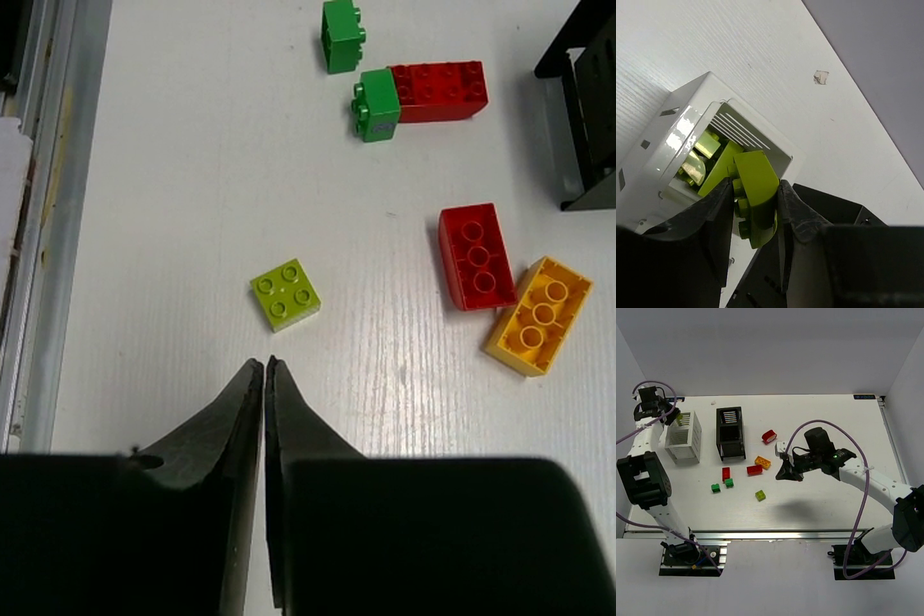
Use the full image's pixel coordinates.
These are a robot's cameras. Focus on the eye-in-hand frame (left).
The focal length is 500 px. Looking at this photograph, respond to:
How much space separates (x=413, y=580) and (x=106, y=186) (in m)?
0.34

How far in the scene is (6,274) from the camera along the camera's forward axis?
1.014ft

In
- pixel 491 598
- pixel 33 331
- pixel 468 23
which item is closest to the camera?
pixel 491 598

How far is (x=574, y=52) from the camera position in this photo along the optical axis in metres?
0.36

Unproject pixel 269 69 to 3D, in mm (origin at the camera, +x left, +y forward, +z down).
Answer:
(28, 353, -167)

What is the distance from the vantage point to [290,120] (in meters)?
0.34

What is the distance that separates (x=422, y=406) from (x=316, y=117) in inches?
8.00

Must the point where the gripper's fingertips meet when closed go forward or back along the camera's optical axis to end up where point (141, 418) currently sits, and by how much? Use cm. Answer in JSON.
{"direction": "forward", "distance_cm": 14.7}

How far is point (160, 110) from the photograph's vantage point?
34.3 cm

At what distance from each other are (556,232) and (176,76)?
27.8cm

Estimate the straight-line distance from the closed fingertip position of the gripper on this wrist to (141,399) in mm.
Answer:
177

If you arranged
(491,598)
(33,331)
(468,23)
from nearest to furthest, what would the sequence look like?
(491,598) < (33,331) < (468,23)

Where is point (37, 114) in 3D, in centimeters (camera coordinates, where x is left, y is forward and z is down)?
(19.2, 34.9, -13.8)

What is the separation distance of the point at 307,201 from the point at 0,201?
0.20 meters

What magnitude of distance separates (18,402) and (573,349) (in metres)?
0.34

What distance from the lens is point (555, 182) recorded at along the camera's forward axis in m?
0.34

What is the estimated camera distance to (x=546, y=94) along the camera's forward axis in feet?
1.16

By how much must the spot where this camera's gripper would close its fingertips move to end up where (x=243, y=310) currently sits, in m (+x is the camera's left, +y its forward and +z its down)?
(0.028, 0.164, -0.018)

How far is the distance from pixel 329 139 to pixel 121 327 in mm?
184

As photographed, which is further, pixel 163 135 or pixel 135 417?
pixel 163 135

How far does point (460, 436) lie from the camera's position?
0.30 m

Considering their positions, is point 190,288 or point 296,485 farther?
point 190,288

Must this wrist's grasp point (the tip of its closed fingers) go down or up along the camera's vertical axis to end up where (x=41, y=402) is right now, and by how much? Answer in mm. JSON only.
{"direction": "down", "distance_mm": 40}

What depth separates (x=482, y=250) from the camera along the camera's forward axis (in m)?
0.30

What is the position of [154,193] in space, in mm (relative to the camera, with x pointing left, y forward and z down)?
(102, 329, -76)

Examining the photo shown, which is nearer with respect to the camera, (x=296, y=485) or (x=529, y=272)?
(x=296, y=485)

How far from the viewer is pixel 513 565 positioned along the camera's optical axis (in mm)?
30
